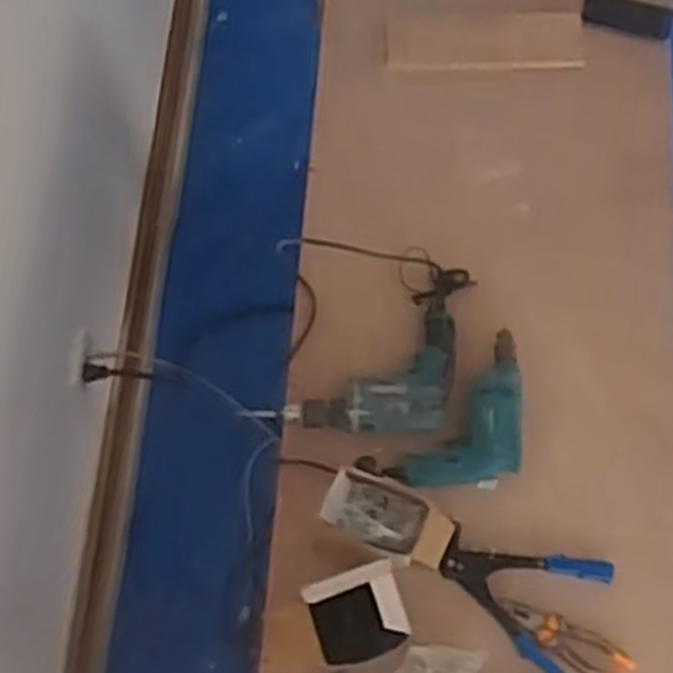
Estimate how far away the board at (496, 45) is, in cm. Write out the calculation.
Opposite edges: (384, 41), (582, 41)
Real size ≈ 33.1 cm
Size in pixels = 582 − 384 = 198 px
Focal length ≈ 980 px
Depth = focal length × real size / size in pixels = 980 × 33.1 / 198 = 163.8 cm
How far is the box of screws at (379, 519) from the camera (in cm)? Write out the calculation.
Opposite edges: (328, 490), (449, 547)
Real size ≈ 18.4 cm
Size in pixels = √((449 − 328)² + (547 − 490)²) = 134 px
Depth = focal length × real size / size in pixels = 980 × 18.4 / 134 = 134.6 cm
